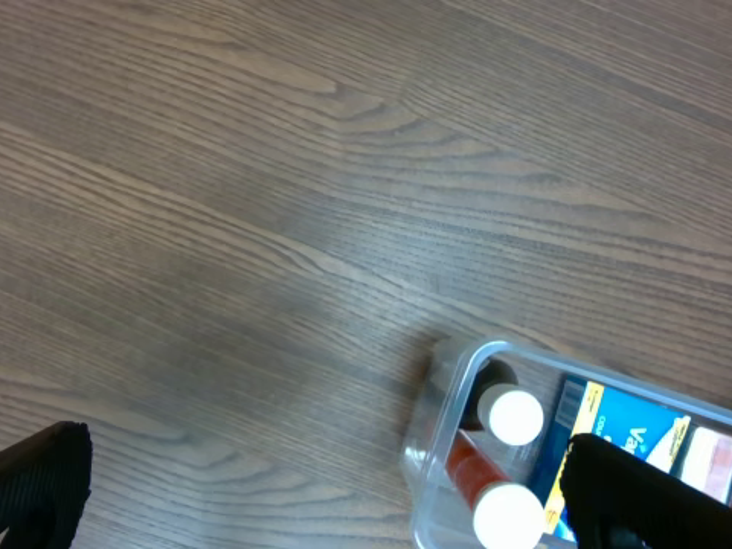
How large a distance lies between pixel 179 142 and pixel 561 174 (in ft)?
0.95

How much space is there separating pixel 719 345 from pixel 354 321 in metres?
0.29

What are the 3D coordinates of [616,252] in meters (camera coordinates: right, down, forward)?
(0.194, -0.017, 0.401)

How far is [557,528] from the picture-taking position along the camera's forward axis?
0.36 metres

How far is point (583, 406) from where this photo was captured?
0.36m

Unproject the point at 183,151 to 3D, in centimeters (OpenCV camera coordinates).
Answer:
(-13.4, -9.0, 35.3)

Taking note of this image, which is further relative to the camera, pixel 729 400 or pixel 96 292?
pixel 729 400

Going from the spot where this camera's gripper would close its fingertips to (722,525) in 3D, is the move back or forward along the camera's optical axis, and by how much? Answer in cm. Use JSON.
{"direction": "back", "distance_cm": 3.0}

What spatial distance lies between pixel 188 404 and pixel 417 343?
0.18 m

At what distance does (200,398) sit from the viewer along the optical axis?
13.99 inches

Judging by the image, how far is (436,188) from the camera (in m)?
0.38

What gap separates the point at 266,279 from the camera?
0.36 meters

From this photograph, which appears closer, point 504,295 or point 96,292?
point 96,292

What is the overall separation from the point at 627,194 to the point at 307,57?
269 mm

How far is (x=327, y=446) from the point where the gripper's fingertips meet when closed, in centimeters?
29.1

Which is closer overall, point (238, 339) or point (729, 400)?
point (238, 339)

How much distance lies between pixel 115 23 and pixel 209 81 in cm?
8.0

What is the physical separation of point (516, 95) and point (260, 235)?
22.3cm

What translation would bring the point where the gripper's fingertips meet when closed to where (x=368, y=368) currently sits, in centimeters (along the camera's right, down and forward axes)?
(1.0, 3.6, 27.8)

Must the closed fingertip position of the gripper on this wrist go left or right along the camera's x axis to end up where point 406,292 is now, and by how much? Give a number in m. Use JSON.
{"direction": "right", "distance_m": 0.038}

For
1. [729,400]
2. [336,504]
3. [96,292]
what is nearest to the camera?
[96,292]

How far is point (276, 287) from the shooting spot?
1.191ft

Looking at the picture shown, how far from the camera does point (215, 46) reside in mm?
356

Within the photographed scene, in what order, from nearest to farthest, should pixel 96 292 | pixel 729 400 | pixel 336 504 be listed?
pixel 96 292 → pixel 336 504 → pixel 729 400

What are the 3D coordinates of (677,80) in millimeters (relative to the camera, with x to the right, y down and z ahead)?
(244, -153, 407)

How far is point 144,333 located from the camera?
1.146 ft

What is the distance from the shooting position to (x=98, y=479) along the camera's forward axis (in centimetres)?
34.5
